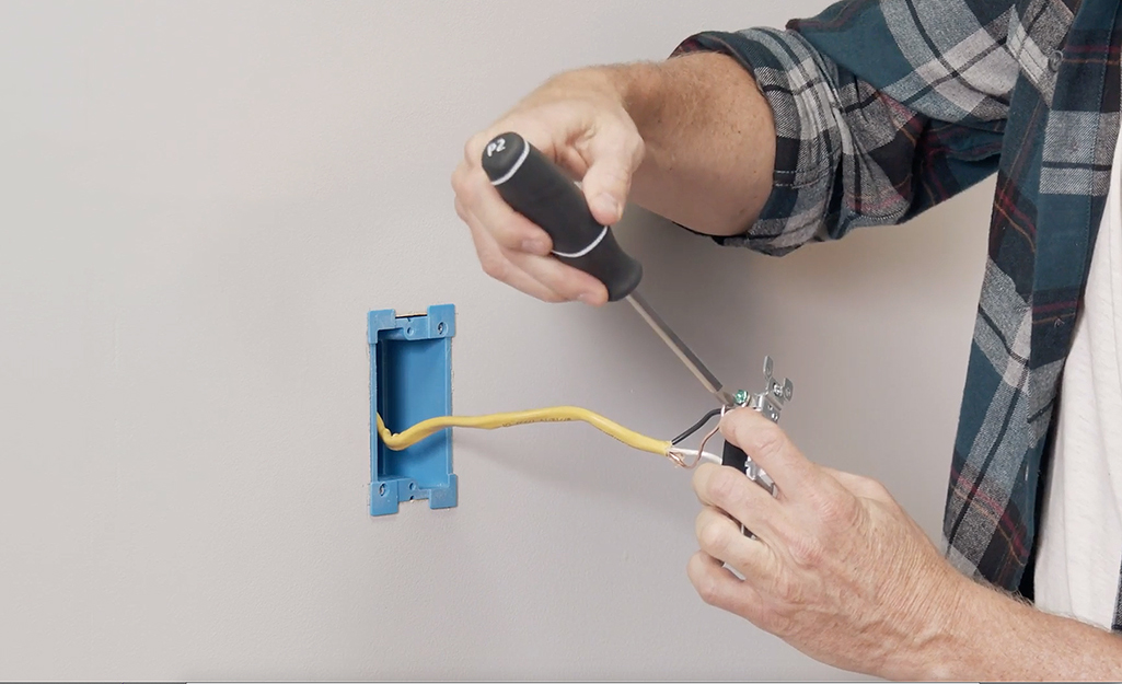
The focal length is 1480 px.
The screwdriver shaft sits sixty-three centimetres from the camera.
At full length, the blue electrical box located at column 409, row 405 measures close to nine centimetres.
